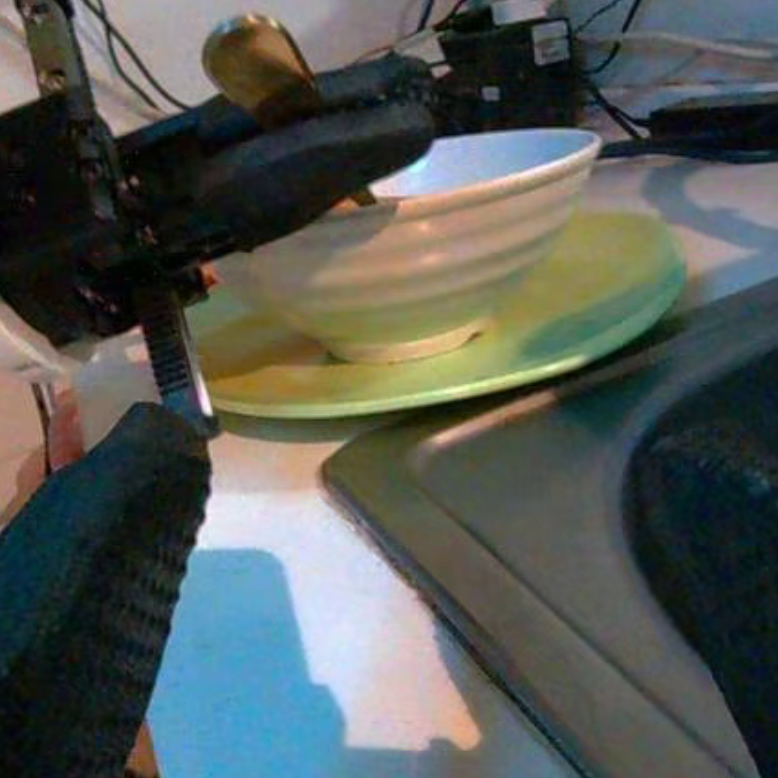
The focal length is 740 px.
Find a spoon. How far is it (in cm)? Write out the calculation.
Position in the image: (260, 63)
Edge pixels: (232, 18), (285, 123)
Apparent span = sqrt((285 - 232)**2 + (123 - 18)**2) = 118 px
Real span ~ 2.6 cm
Depth = focal length * real span / apparent span = 740 * 2.6 / 118 = 16.3 cm
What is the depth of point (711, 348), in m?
0.264
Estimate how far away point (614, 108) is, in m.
0.636
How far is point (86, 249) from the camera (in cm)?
15.6
